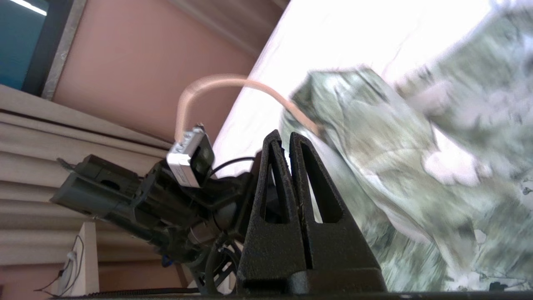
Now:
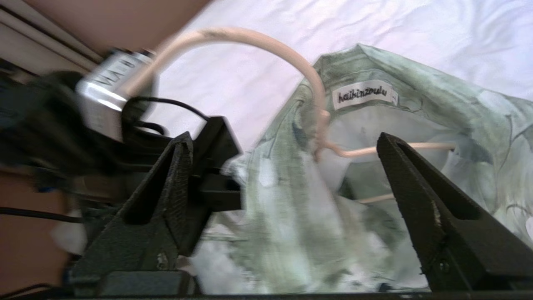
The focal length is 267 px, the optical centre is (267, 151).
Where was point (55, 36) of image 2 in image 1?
[145, 142]
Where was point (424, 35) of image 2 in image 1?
[442, 29]
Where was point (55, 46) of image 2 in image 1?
[147, 150]
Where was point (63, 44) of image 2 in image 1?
[151, 146]
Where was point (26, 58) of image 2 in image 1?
[131, 166]
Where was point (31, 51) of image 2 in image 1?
[133, 159]
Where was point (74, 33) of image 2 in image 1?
[157, 135]
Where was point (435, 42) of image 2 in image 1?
[456, 31]
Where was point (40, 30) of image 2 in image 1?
[136, 142]
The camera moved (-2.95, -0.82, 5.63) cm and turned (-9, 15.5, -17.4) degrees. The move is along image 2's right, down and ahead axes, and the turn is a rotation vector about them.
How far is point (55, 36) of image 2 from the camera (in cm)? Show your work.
Match in image 1: (145, 142)
Lens distortion: small
Without the rotation = (145, 142) rotated by (9, -15.5, 17.4) degrees = (55, 37)
Parallax in y = 37 - 36 = 1 px, too small to triangulate
Depth: about 123.3 cm
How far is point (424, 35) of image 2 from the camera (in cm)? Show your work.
Match in image 1: (442, 29)
Lens distortion: small
Without the rotation = (442, 29) rotated by (9, -15.5, 17.4) degrees = (392, 42)
Parallax in x = 392 - 424 = -32 px
Pixels from centre = 392 - 267 = 125 px
Depth = (focal length * move right - pixels from centre * move ahead) / parallax = (267 * (-2.95) - 125 * 5.63) / (-32) = (-787.65 - 703.75) / (-32) = -1491.4 / (-32) = 46.6 cm
